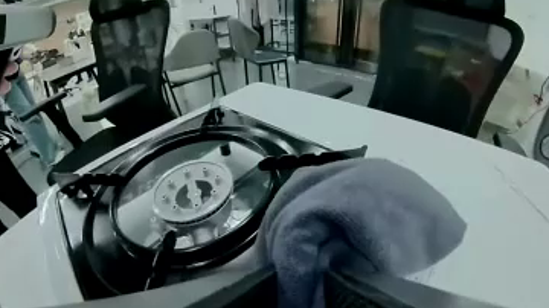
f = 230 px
Question: The round burner and the grey cloth: which is further from the camera?
Answer: The round burner.

Question: For my lab report, what is the width of the round burner? Answer in centimetres.
Answer: Approximately 6.7 cm.

